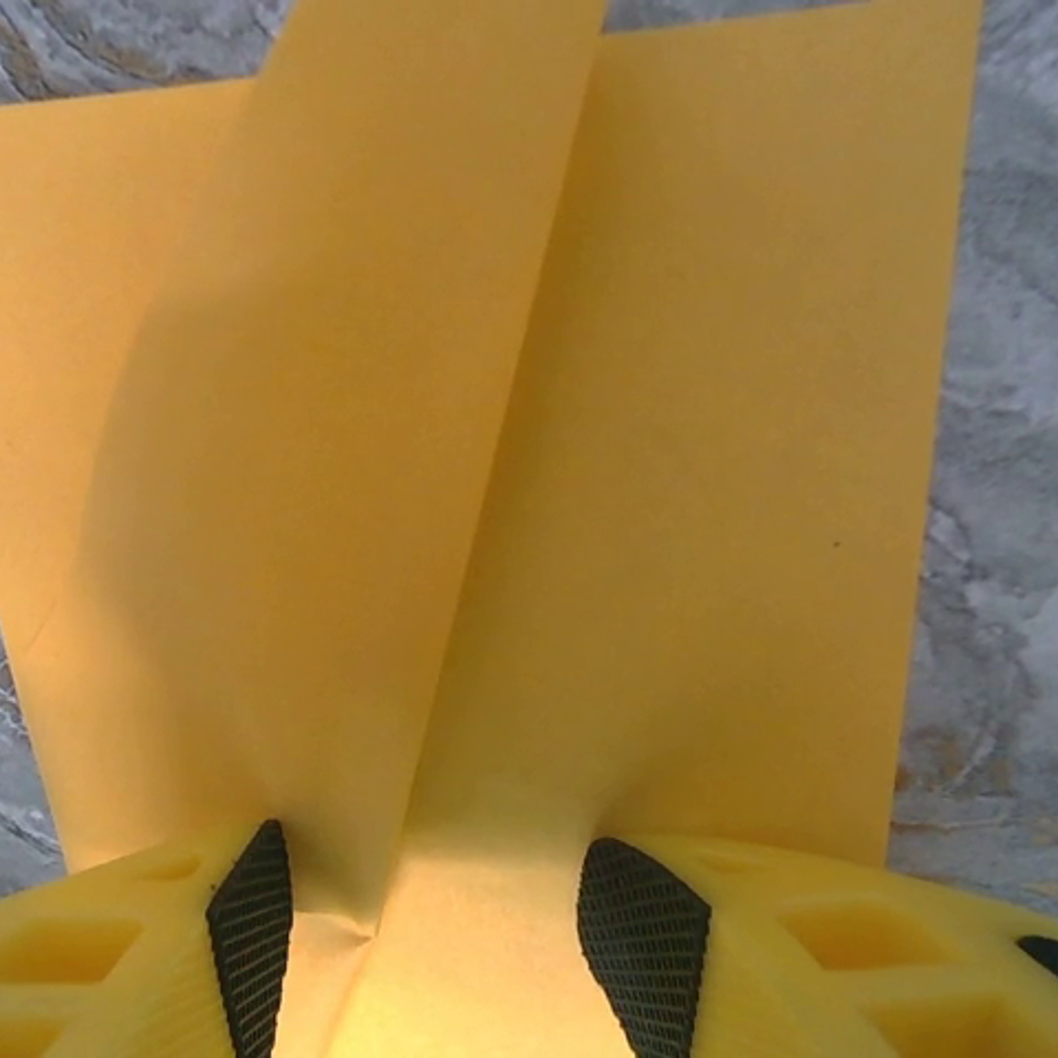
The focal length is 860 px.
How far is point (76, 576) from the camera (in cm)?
9.4
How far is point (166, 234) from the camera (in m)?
0.078
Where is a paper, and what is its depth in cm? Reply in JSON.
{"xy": [439, 397], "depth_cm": 7.7}
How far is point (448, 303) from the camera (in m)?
0.074
